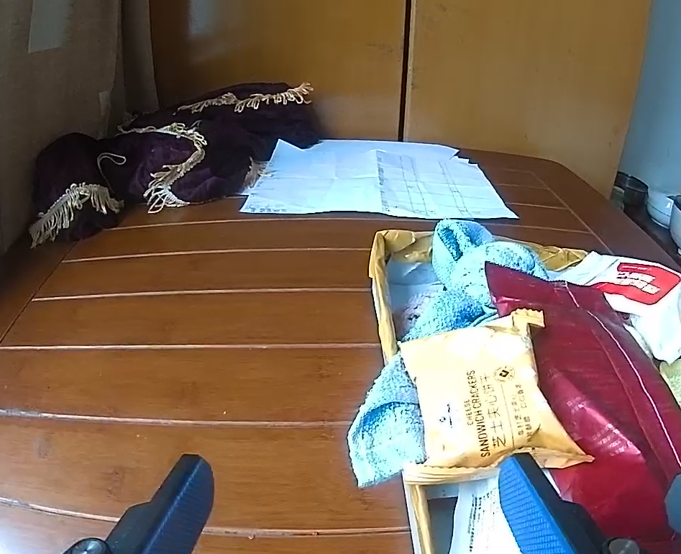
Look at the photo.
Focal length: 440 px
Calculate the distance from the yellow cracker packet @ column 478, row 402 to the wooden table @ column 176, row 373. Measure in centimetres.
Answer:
roughly 18.8 cm
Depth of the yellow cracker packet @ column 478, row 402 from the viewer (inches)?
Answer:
roughly 5.7 in
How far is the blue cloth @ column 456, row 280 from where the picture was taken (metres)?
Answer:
roughly 0.257 m
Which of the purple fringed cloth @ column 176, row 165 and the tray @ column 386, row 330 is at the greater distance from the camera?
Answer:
the purple fringed cloth
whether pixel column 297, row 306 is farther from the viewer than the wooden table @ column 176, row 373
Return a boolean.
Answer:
true
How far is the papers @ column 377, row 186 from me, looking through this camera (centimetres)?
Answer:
roughly 50.8 cm
